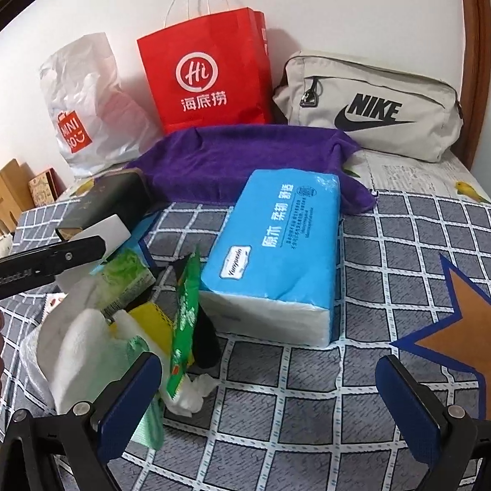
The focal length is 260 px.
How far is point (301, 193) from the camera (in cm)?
20.4
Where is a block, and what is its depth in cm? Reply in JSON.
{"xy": [109, 232], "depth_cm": 20.3}
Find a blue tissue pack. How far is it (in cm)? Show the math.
Position in the image: (283, 253)
Opposite edges: (208, 257), (340, 258)
Apparent size = sqrt((340 - 208)**2 + (258 - 257)**2) = 132 px
Actual size ~ 9.0 cm
Distance = focal length * actual size / apparent size = 260 * 9.0 / 132 = 17.7 cm
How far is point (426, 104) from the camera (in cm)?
30.1
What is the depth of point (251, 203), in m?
0.21
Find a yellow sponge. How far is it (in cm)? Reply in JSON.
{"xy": [151, 319], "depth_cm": 17.7}
